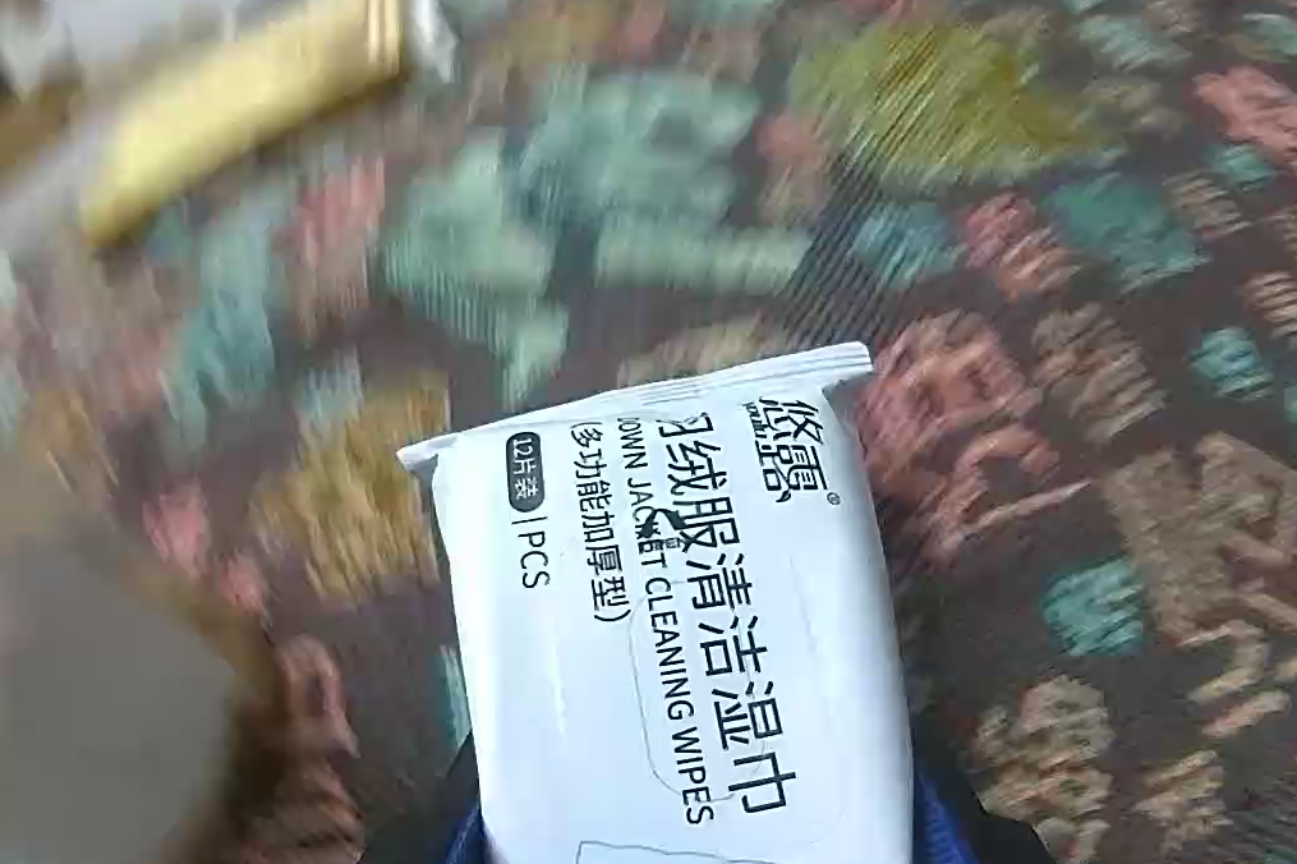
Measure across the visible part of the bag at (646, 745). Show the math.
Real size ≈ 5.6 cm
Opposite edges: (478, 768), (905, 710)
Size in pixels = √((905 - 478)² + (768 - 710)²) = 431 px
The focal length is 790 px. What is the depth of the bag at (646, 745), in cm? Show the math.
Depth = focal length · real size / size in pixels = 790 · 5.6 / 431 = 10.3 cm
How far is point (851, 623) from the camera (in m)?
0.10
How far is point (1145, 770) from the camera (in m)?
0.13
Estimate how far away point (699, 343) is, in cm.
18.3
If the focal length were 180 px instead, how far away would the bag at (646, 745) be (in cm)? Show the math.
Depth = focal length · real size / size in pixels = 180 · 5.6 / 431 = 2.3 cm
